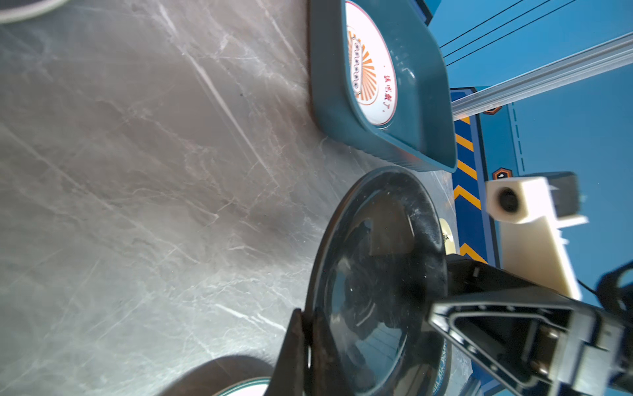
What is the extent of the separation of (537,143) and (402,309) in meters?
0.701

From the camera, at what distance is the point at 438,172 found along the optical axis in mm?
578

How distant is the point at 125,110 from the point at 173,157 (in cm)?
4.0

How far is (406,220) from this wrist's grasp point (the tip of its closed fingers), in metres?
0.105

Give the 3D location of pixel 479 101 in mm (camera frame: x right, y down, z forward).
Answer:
(502, -253, 650)

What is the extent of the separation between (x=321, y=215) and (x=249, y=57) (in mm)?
178

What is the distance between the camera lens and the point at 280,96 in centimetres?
25.0

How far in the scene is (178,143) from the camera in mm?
175

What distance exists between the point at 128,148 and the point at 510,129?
2.762 feet

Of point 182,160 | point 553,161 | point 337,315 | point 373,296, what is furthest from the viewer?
point 553,161

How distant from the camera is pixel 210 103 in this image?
195mm

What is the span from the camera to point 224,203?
7.60 inches

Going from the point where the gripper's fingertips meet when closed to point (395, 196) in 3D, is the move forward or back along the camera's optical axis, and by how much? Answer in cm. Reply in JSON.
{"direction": "forward", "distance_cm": 5.6}

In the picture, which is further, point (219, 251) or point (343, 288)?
point (219, 251)

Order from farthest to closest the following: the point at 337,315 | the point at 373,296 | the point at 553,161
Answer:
the point at 553,161
the point at 373,296
the point at 337,315

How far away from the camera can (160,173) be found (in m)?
0.164

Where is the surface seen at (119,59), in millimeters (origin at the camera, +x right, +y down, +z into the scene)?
(-133, -89, 156)

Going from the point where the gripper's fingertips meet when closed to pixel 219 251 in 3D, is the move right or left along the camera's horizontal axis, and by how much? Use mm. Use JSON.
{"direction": "left", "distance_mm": 74}

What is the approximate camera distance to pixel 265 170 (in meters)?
0.224

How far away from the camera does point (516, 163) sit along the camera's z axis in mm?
601

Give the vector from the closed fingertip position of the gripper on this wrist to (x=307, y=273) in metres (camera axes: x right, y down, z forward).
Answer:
(0.000, 0.031, 0.151)

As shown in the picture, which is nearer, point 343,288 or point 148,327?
point 343,288

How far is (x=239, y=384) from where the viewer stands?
0.167 metres

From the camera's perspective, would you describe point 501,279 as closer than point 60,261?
No

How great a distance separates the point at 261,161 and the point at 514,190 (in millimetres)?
215

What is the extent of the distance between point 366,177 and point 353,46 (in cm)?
29.4

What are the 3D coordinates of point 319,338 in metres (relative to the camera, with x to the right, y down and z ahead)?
(0.004, 0.044, 0.073)
